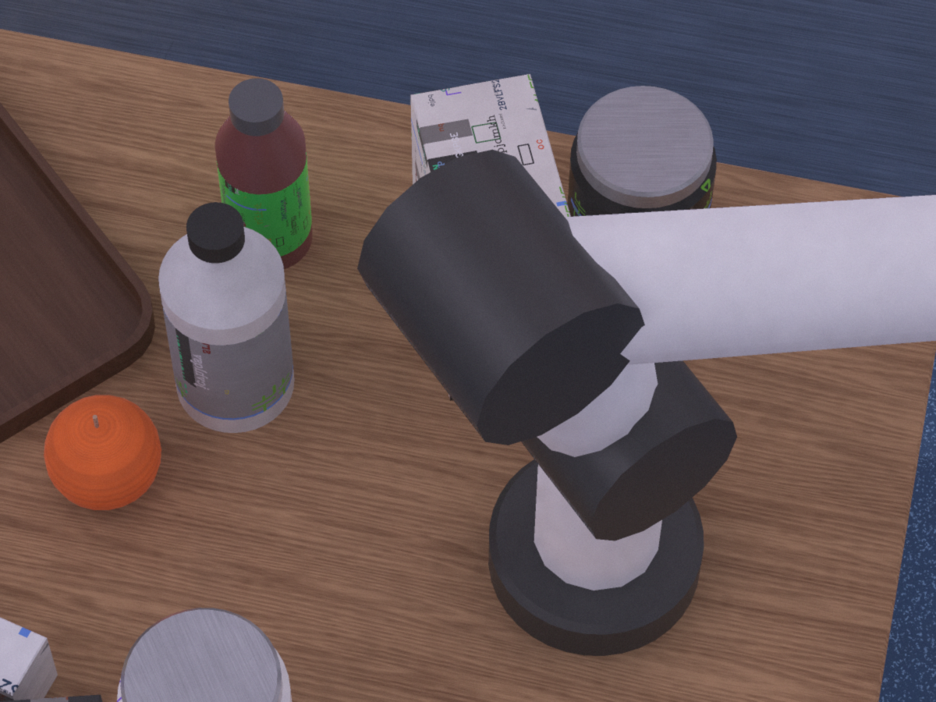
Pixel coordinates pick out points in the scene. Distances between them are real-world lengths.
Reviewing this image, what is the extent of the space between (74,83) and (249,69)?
16.50 inches

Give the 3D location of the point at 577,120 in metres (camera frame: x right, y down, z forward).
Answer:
(0.081, -0.171, 2.089)

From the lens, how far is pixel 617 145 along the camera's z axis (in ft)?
5.12

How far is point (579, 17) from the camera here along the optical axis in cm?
198.4

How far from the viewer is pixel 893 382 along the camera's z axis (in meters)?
1.61

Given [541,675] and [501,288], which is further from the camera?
[541,675]

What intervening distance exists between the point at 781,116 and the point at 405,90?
0.935ft

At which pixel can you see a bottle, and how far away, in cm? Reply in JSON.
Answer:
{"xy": [227, 322], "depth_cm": 149.4}

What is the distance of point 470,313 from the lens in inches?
47.21

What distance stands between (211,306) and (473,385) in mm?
322

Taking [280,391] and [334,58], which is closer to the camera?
[280,391]

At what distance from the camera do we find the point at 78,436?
1524 millimetres

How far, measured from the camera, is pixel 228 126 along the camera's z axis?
1.56 m

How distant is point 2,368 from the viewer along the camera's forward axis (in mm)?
1609

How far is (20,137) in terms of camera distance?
1.68m

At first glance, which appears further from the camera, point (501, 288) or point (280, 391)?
point (280, 391)

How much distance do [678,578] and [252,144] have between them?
0.33m

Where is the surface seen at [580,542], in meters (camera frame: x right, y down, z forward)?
(0.059, 0.100, 1.460)
